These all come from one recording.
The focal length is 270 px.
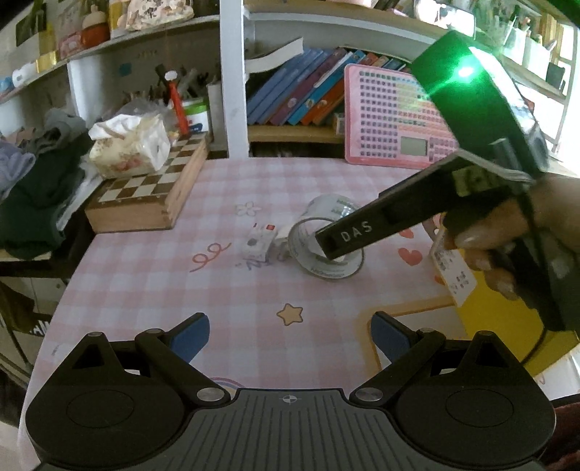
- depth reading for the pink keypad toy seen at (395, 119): 49 cm
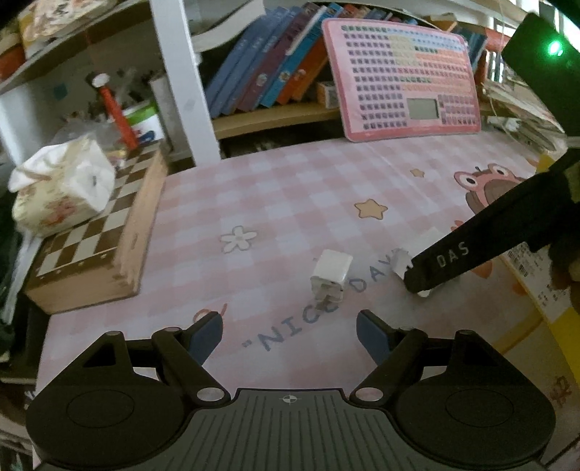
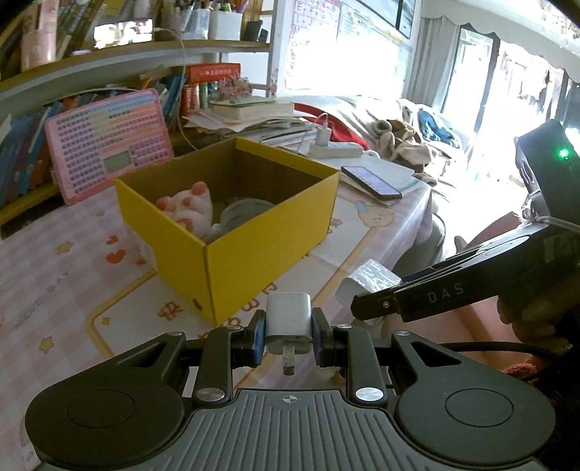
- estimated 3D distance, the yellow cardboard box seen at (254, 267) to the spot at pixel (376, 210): 34 cm
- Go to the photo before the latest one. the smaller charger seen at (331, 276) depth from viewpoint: 19 cm
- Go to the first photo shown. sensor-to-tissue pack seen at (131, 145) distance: 33 cm
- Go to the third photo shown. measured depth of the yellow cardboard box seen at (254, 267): 29 cm
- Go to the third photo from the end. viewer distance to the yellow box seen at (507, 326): 18 cm
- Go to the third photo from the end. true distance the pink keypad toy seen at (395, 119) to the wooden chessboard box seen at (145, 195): 49 cm
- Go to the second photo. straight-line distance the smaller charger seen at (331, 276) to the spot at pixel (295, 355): 6 cm
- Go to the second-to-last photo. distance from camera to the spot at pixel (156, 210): 32 cm
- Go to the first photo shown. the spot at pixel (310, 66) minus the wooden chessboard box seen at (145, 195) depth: 15 cm
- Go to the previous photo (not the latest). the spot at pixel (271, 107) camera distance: 43 cm
